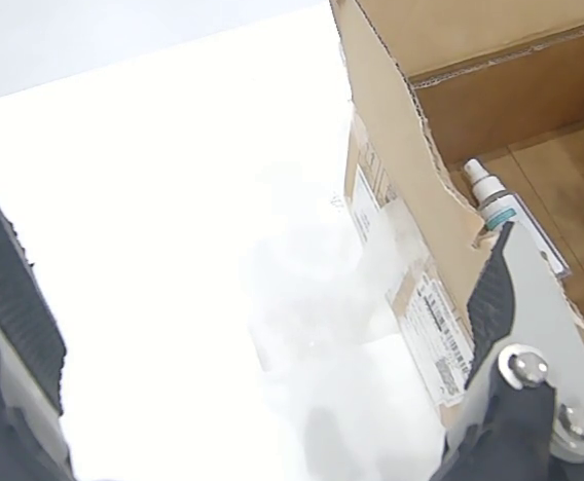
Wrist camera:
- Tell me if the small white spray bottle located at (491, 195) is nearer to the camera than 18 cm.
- no
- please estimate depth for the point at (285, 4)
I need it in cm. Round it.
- ~146 cm
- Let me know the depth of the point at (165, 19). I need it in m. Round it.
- ~1.45 m
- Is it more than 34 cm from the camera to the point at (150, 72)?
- yes
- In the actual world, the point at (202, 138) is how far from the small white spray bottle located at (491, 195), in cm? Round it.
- ~31 cm
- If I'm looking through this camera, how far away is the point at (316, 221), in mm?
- ~514 mm
